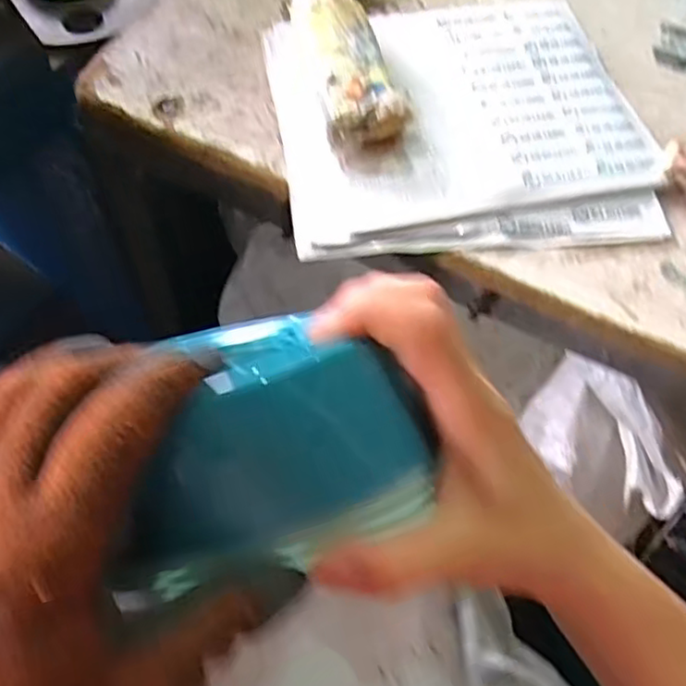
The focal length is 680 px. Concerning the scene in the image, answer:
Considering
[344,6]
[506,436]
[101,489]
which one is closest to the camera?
[101,489]

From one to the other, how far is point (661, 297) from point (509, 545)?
0.922 ft

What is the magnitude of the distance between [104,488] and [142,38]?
44.0 cm

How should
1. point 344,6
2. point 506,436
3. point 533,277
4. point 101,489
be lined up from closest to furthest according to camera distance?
point 101,489, point 506,436, point 533,277, point 344,6

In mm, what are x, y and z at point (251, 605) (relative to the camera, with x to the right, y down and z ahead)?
(-26, 75, 197)

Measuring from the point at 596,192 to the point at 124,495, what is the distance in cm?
40.1

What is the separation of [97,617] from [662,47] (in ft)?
2.009

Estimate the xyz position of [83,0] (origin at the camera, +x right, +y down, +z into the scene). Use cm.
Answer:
(-20.7, -27.4, 55.7)

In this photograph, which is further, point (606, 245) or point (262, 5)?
point (262, 5)

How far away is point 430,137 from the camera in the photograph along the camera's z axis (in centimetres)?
47.4

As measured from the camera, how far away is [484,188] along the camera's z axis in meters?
0.456

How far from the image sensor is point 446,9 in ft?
1.827

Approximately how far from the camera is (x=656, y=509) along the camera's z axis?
1.786ft

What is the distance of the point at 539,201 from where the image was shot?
18.06 inches

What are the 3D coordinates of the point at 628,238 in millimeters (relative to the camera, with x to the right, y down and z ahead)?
(195, -71, 462)

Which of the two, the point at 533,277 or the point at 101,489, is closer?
the point at 101,489

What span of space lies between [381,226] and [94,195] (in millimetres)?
351

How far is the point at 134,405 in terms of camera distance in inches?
6.90

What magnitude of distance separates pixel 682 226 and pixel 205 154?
335 mm

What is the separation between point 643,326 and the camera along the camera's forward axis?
429 millimetres

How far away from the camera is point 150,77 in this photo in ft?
1.614

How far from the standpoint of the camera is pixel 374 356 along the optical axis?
22.5 cm
